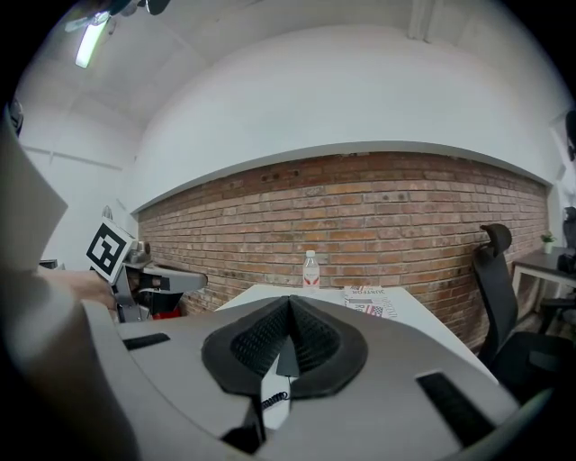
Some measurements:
> Check which of the spot at pixel (182, 177) and the spot at pixel (375, 280) is farther from the camera.
the spot at pixel (182, 177)
> ok so the spot at pixel (405, 309) and the spot at pixel (292, 145), which one is further away from the camera in this shot
the spot at pixel (292, 145)
> What's the straight distance from the spot at pixel (292, 105) over to the spot at pixel (405, 309)?
roughly 105.1 cm
> Tell me how far into the scene the spot at pixel (382, 253) sits, measured from the camera.
roughly 58.1 cm
> What depth does the camera see the spot at pixel (292, 105) at?
roughly 57.4 cm
> Please tell me the depth of the spot at pixel (348, 274) as seen from the camera.
roughly 62.8 cm
